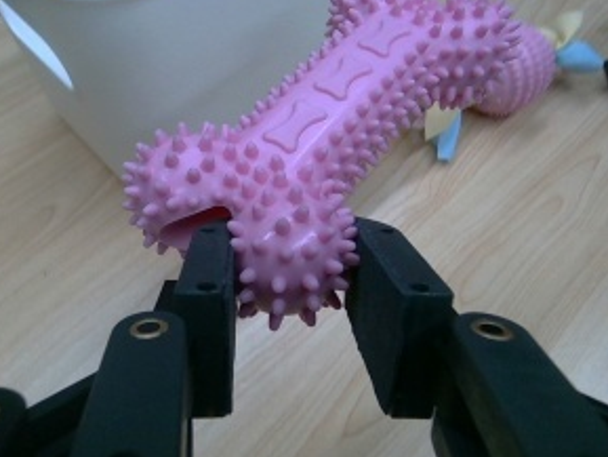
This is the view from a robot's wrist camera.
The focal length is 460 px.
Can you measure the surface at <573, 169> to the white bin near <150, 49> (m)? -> 0.276 metres.
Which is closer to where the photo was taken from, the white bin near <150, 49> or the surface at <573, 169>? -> The white bin near <150, 49>.
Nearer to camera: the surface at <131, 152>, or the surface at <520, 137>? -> The surface at <131, 152>.
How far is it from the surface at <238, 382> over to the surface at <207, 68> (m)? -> 0.153 metres.
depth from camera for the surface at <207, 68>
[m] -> 0.203 metres.
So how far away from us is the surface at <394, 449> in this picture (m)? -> 0.218 metres.
